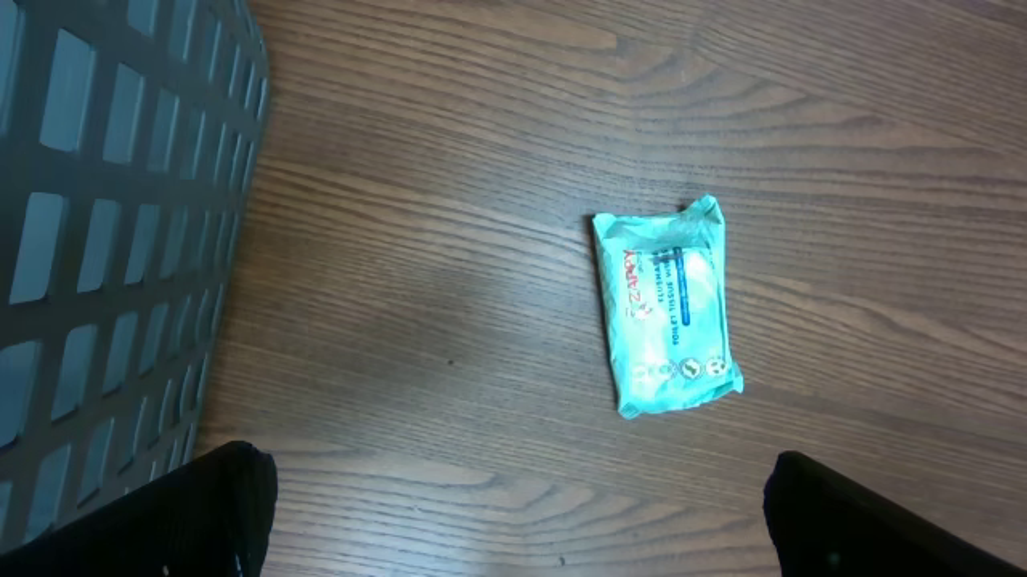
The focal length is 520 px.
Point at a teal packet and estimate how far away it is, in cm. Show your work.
Pixel: (661, 250)
Edge pixels: (658, 215), (682, 407)
Apparent span = √((682 − 658)² + (407 − 215)²) = 193 px
Real span ≈ 12.0 cm
Distance = focal length × real span ÷ apparent span = 520 × 12.0 ÷ 193 = 32.3 cm
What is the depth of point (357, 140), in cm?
30.7
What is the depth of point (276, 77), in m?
0.299
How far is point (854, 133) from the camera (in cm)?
34.0
